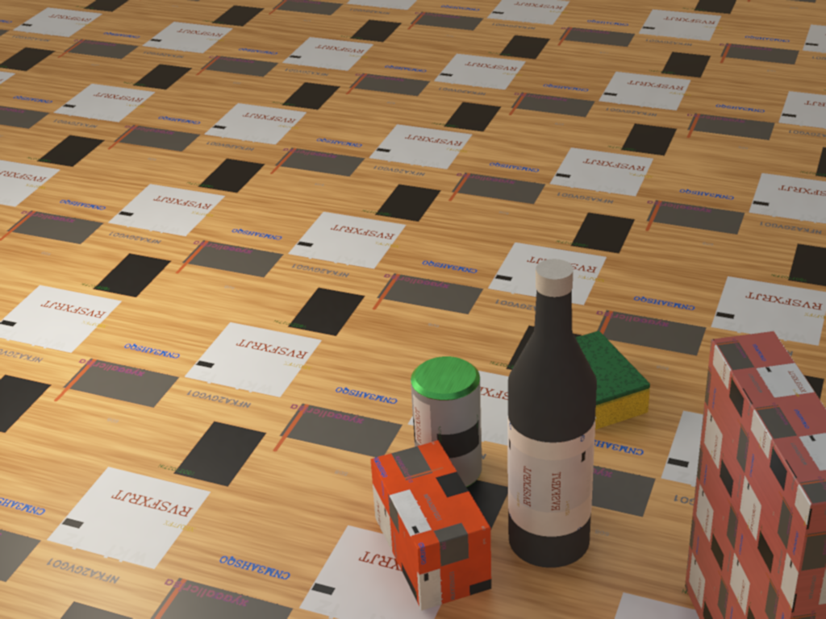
1. Need depth of the can @ (449, 412) from the camera. Report lengths in inches.
Approximately 47.4 inches.
2. Need depth of the box @ (431, 525) from the camera. Report lengths in inches.
Approximately 44.1 inches.
3. Need depth of the point at (608, 218) from the camera. Report lengths in inches.
Approximately 66.0 inches.
4. Need depth of the point at (390, 533) from the camera. Report lengths in inches.
Approximately 46.8 inches.
5. Need depth of the bottle @ (551, 431) from the camera. Report lengths in inches.
Approximately 42.7 inches.
6. Need depth of the point at (140, 30) from the camera. Report lengths in inches.
Approximately 89.6 inches.
7. Where along the depth axis is the point at (805, 611), counting from the camera in inches?
Approximately 35.4 inches.
